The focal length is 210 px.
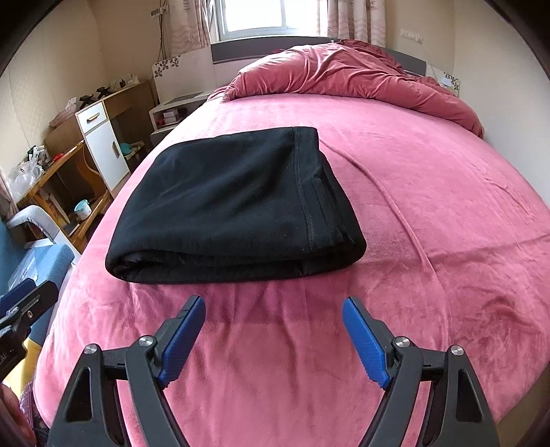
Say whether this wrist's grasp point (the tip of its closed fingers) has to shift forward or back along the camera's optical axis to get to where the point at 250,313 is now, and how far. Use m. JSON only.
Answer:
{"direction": "forward", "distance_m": 0.059}

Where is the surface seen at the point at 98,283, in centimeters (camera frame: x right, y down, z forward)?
(-24.9, 6.4, 21.7)

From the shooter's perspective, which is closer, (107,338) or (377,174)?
(107,338)

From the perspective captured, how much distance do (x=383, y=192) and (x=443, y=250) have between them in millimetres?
132

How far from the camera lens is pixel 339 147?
0.412 m

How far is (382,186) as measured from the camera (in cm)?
30.7

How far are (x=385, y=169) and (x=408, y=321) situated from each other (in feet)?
0.962

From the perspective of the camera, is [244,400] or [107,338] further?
[107,338]

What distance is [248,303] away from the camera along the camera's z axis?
195 millimetres

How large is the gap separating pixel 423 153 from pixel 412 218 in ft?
1.011

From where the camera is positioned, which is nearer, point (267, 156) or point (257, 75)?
point (267, 156)

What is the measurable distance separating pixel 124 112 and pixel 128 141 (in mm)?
314

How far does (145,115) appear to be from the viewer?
1.437 meters

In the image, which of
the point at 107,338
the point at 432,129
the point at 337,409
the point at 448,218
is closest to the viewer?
the point at 337,409

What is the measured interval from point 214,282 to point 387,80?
3.918 feet

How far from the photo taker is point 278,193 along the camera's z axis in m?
0.204

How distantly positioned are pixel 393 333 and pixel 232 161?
10.18 inches

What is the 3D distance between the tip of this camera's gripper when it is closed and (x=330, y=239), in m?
0.068

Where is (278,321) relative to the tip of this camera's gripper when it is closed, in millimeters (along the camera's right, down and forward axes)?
(3, 40, 52)

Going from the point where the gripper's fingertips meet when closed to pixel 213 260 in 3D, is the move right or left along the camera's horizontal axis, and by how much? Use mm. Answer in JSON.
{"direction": "left", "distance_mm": 55}

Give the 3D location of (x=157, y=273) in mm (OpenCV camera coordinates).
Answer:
(-124, 37, 198)

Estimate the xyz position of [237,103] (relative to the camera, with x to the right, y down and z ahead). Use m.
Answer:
(-0.162, -0.595, 0.781)

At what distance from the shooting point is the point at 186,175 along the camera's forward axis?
23.8cm

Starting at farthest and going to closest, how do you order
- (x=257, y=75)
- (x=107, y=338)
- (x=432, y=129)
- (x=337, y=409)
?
(x=257, y=75) > (x=432, y=129) > (x=107, y=338) > (x=337, y=409)

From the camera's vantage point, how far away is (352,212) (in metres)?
0.188

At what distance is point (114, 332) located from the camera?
0.561 feet

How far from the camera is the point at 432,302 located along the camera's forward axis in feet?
0.567
